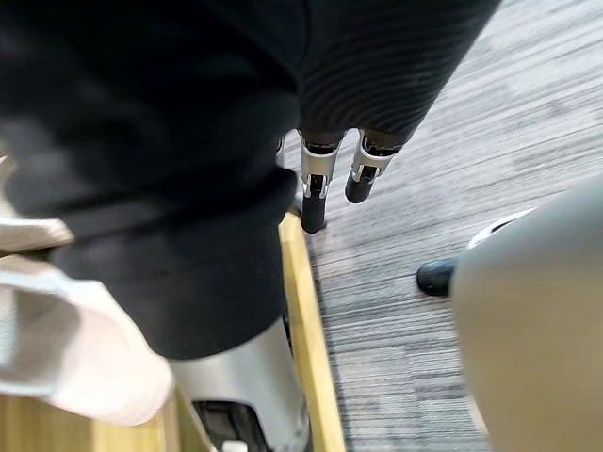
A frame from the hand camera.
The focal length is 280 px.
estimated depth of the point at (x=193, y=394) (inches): 2.4
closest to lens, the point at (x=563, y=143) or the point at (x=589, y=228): point at (x=589, y=228)
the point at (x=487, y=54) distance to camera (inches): 20.0
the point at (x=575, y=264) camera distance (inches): 4.0
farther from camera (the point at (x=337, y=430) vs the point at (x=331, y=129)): point at (x=337, y=430)
